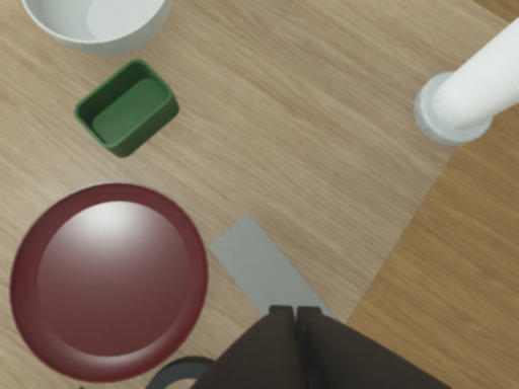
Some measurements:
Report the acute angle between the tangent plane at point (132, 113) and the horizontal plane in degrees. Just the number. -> 0
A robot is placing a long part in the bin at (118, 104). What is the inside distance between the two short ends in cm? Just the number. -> 9
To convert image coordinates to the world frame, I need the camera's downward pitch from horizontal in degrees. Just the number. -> 80
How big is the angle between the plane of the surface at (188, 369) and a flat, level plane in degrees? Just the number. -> 0
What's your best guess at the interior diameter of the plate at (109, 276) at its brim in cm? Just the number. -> 21
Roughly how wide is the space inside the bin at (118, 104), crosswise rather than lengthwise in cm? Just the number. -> 6
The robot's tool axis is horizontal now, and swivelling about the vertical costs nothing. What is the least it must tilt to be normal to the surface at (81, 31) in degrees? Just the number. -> 54
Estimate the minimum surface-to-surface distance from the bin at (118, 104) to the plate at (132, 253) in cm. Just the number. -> 3
